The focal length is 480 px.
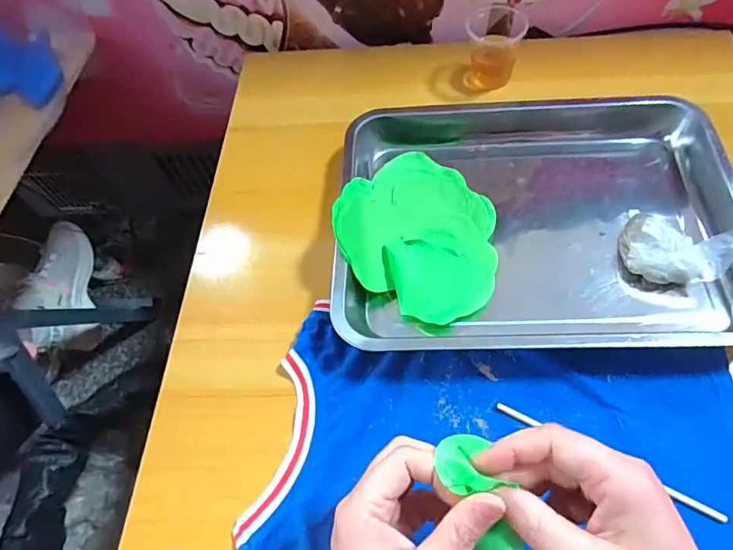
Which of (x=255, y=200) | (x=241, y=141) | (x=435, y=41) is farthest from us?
(x=435, y=41)

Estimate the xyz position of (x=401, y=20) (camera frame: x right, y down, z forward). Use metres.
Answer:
(0.051, -0.350, 0.652)

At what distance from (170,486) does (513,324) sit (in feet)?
0.983

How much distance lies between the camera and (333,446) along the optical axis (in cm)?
36.9

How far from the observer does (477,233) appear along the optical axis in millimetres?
442

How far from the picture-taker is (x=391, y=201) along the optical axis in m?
0.460

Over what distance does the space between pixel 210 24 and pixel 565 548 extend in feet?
2.390

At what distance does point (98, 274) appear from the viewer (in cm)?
111.1

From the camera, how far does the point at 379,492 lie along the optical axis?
9.17 inches

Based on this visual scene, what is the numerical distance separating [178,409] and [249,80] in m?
0.450

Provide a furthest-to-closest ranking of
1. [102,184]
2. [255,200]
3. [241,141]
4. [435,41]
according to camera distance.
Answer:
[102,184] > [435,41] > [241,141] > [255,200]

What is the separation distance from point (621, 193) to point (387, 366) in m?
0.298

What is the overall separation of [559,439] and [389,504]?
0.292 ft

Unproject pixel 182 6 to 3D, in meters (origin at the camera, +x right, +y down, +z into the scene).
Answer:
(-0.242, -0.357, 0.661)

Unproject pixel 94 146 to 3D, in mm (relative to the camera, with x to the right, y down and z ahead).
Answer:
(-636, -303, 1190)

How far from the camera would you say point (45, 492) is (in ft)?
1.860

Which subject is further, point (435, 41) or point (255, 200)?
point (435, 41)

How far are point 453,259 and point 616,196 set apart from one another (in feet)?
0.625

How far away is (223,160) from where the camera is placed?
1.812 feet

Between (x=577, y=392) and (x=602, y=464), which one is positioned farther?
(x=577, y=392)

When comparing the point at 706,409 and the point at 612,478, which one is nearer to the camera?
the point at 612,478

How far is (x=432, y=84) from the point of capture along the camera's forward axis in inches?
23.64

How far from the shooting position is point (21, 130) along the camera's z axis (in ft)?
1.876
